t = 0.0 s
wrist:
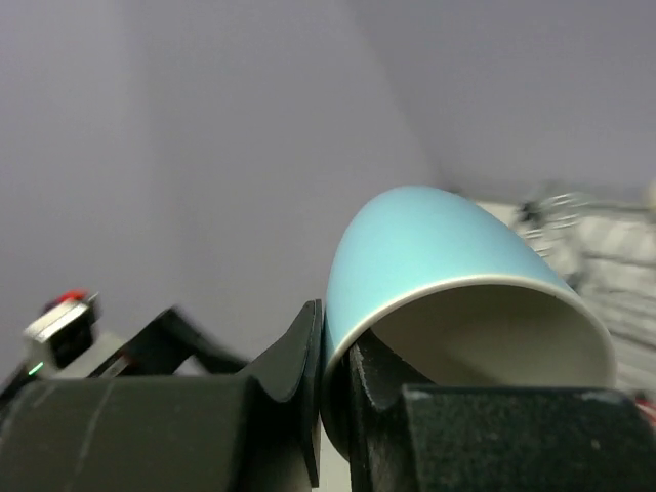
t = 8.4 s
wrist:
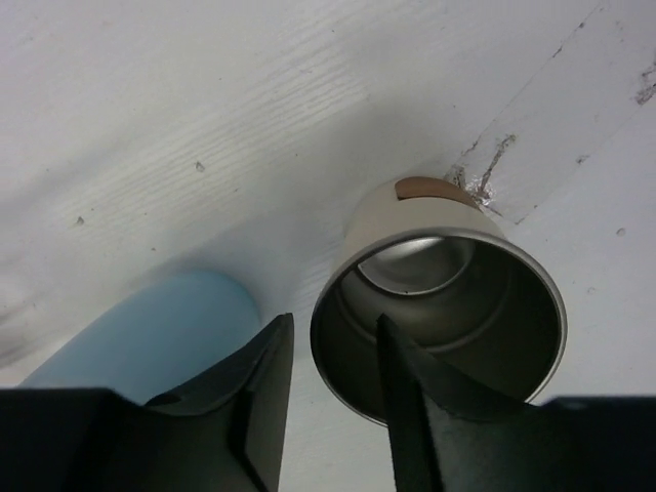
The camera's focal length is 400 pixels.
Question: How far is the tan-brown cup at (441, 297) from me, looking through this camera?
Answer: About 18.4 centimetres.

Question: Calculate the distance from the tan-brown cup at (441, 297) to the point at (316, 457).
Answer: It's about 16.3 centimetres.

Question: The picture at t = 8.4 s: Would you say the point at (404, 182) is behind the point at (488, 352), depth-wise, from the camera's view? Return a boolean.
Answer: true

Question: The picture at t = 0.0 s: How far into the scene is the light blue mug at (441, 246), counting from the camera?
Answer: Maybe 11.4 centimetres.

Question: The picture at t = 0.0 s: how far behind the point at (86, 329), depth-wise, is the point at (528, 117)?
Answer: The point at (528, 117) is 39.7 centimetres farther back.

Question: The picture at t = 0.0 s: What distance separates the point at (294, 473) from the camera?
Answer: Its depth is about 6.1 centimetres.

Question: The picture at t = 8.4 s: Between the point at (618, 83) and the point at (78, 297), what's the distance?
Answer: About 28.9 centimetres, straight-line.

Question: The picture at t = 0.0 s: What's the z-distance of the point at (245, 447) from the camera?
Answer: It's 3.9 centimetres away.

